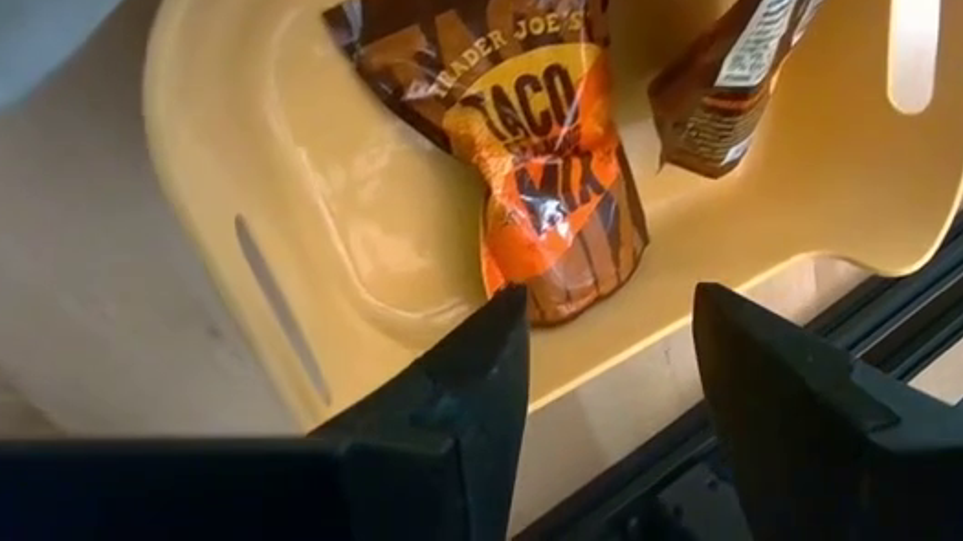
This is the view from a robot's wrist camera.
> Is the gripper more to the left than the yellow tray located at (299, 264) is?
No
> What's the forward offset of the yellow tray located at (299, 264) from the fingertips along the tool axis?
Approximately 60 mm
